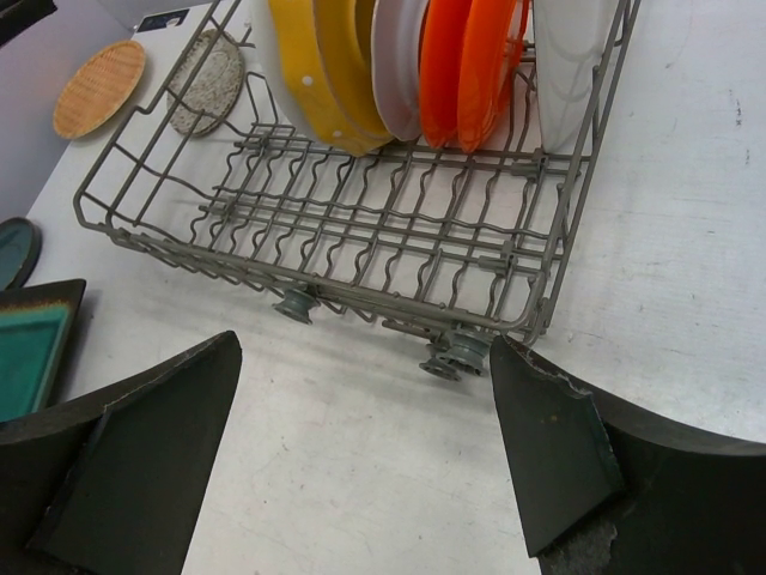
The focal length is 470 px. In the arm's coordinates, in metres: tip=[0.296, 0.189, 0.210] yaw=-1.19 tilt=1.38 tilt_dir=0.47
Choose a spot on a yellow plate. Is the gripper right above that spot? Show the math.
Yellow plate: at (306, 83)
Where the gripper would land: (489, 445)
Offset right in the image: about -0.073 m
Offset up in the image: about 0.217 m
Image right, in the arm's axes = (cos(yaw), sin(yaw)) = (cos(-1.19), sin(-1.19)) = (0.372, -0.928)
Image up, in the arm's axes = (-sin(yaw), cos(yaw)) = (0.928, 0.372)
Move = offset right * image right + offset up * image up = -0.073 * (0.372, -0.928) + 0.217 * (0.928, 0.372) = (0.174, 0.148) m
Target = tip + move = (0.296, 0.189) + (0.174, 0.148) = (0.470, 0.337) m
Length of the move = sqrt(0.174^2 + 0.148^2) = 0.228 m
Lined up (within 0.02 m)? 0.228 >= 0.02, so no
